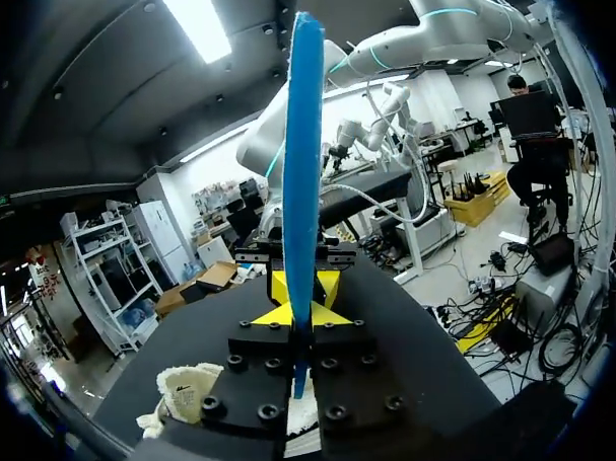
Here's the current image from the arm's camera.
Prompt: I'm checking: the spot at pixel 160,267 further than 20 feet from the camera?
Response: No.

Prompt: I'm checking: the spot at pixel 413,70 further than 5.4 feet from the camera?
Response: Yes.

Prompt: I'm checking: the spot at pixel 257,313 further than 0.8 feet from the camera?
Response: Yes.

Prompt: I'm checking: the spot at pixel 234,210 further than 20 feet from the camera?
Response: No.

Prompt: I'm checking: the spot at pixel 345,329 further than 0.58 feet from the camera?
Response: No.

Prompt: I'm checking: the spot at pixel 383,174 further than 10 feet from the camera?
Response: No.

